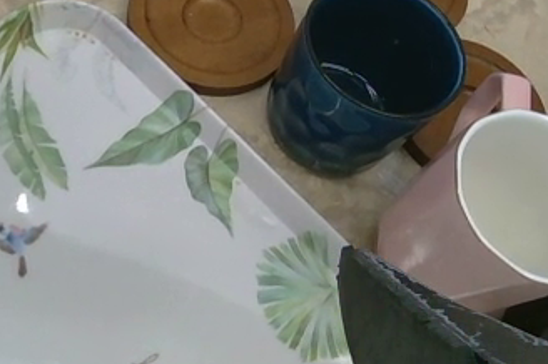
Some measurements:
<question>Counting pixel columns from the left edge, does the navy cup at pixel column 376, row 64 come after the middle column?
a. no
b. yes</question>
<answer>b. yes</answer>
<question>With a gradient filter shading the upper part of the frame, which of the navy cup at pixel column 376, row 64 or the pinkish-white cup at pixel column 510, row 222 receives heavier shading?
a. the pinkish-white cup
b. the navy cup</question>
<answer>b. the navy cup</answer>
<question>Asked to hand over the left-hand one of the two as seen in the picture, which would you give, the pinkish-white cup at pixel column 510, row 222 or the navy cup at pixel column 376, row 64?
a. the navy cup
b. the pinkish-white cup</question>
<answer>a. the navy cup</answer>
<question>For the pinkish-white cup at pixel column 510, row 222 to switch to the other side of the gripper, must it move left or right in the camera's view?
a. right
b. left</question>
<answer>b. left</answer>
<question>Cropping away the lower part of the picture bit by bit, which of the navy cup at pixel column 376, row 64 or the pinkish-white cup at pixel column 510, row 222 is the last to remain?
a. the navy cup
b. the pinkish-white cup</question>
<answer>a. the navy cup</answer>
